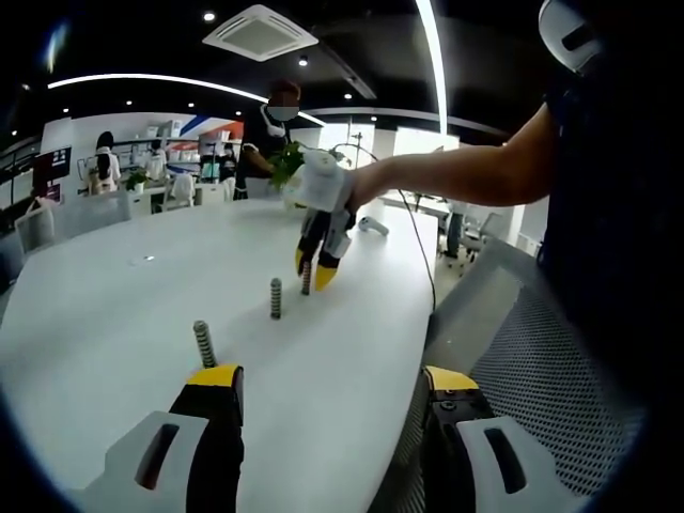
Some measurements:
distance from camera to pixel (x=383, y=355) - 25.7cm
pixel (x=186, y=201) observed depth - 221.3cm
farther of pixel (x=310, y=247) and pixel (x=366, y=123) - Pixel (x=366, y=123)
